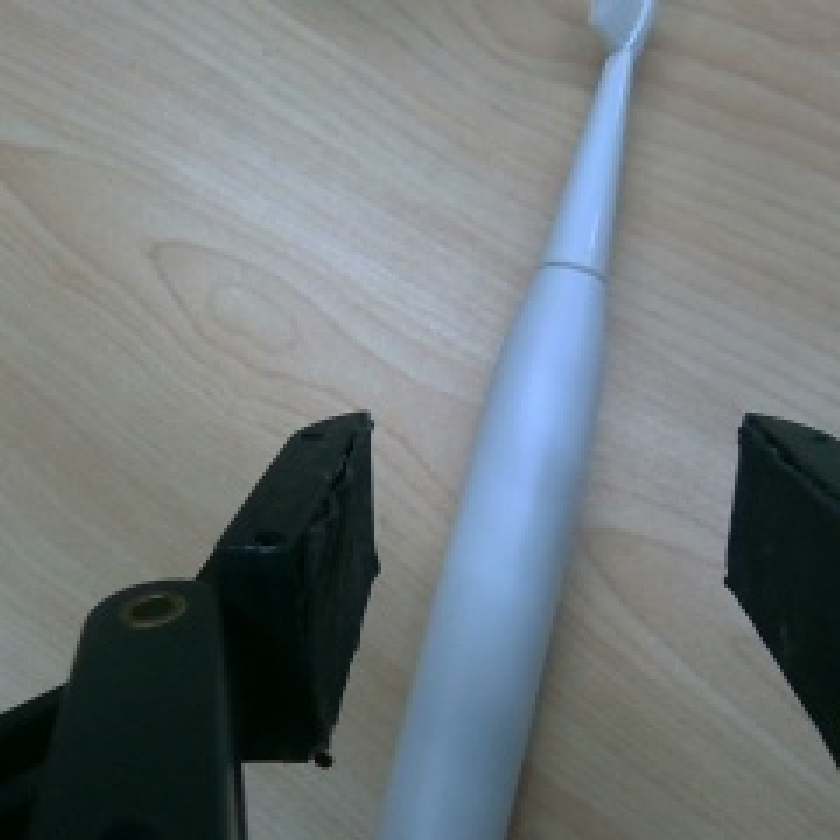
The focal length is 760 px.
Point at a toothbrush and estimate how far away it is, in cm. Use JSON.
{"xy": [470, 708], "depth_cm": 14.8}
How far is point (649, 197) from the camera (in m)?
0.184
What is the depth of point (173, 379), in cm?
18.2
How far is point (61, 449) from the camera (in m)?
0.181
